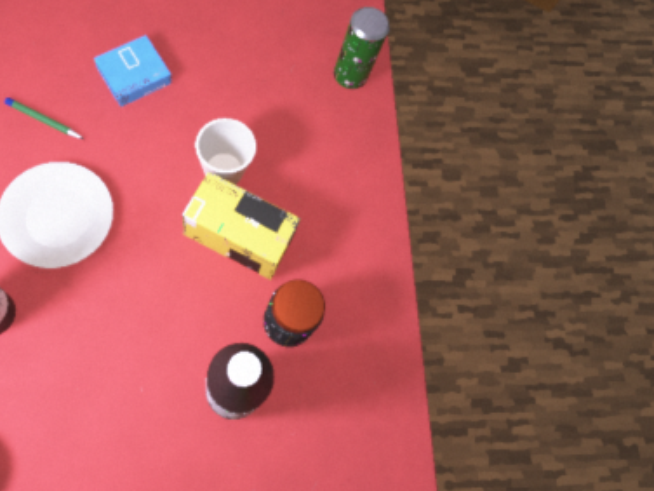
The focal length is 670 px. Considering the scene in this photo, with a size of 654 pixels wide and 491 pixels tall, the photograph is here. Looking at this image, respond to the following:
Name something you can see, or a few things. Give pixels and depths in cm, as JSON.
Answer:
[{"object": "can", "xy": [360, 47], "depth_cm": 88.4}, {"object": "jar", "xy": [294, 312], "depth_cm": 76.6}]

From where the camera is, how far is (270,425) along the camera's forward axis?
0.828 m

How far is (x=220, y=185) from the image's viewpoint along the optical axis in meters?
0.824

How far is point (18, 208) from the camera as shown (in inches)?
33.01

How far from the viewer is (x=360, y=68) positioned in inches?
36.63

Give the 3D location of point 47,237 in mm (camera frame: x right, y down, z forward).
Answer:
(-364, -10, 840)

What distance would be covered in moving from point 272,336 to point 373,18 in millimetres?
435

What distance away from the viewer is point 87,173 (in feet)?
2.821

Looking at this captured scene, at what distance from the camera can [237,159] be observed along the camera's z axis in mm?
918

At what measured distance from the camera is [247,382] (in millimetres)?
622

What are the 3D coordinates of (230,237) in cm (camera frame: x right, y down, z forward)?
(-12.0, -1.0, 80.7)

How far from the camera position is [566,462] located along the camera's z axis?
1.545 metres
